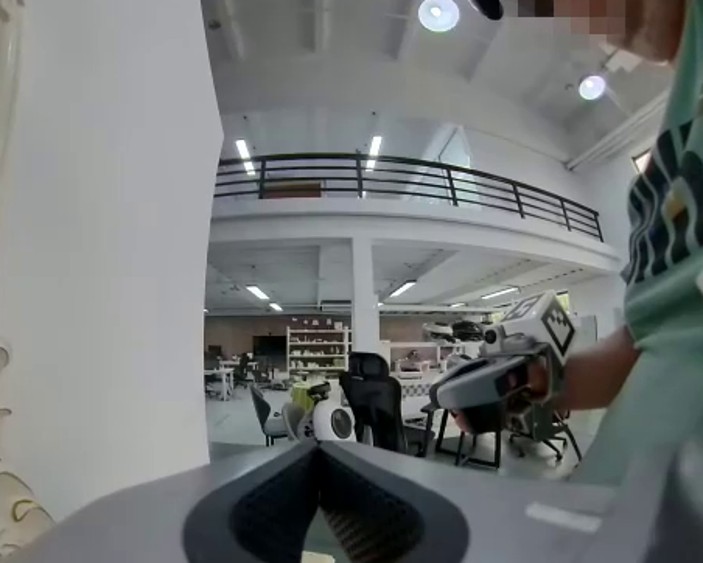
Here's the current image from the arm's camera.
Tell me the distance from the viewpoint to the spot at pixel x=517, y=394. Report lengths in m. 0.22 meters
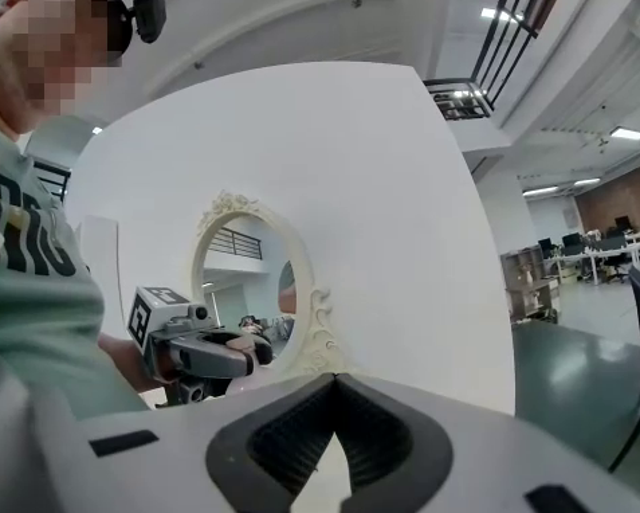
Tell me the distance from the viewpoint to the spot at pixel x=230, y=375. Report lengths in m. 0.17 meters
